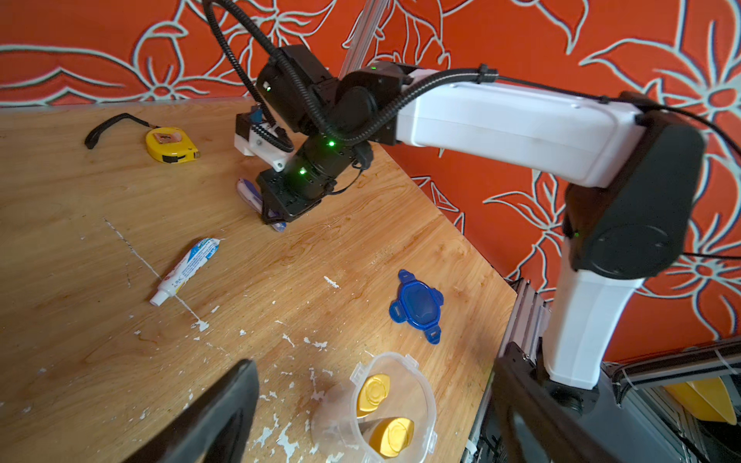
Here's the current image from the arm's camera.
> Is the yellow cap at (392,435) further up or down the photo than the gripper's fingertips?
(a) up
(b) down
(b)
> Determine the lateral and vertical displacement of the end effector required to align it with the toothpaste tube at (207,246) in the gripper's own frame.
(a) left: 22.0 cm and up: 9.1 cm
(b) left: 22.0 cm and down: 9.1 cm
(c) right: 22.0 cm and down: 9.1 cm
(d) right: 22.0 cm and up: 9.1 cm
(b)
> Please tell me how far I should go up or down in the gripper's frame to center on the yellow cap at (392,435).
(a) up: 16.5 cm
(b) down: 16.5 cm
(b)
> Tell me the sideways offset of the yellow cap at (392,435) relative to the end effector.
right: 1.5 cm
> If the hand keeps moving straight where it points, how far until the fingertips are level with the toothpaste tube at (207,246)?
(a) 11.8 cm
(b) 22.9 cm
(b)
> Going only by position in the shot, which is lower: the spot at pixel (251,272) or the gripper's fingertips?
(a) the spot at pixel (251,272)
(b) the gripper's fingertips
(b)
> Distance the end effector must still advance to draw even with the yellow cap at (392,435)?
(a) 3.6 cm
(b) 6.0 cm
(b)
